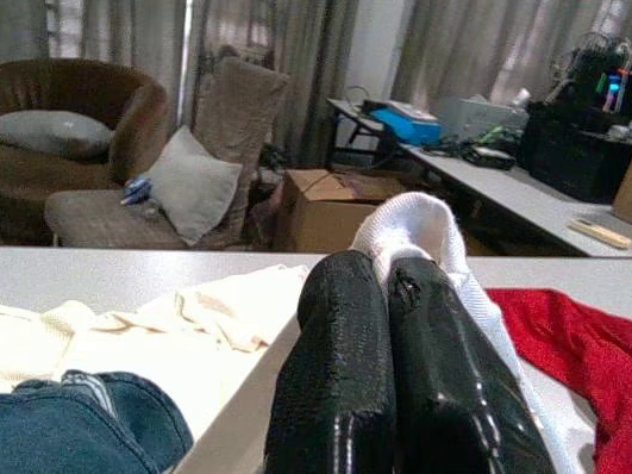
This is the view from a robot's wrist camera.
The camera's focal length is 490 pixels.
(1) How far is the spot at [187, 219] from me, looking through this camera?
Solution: about 1270 mm
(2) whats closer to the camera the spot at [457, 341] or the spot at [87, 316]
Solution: the spot at [457, 341]
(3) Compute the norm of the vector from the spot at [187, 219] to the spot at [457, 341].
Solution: about 1256 mm
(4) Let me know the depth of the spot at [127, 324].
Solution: about 468 mm
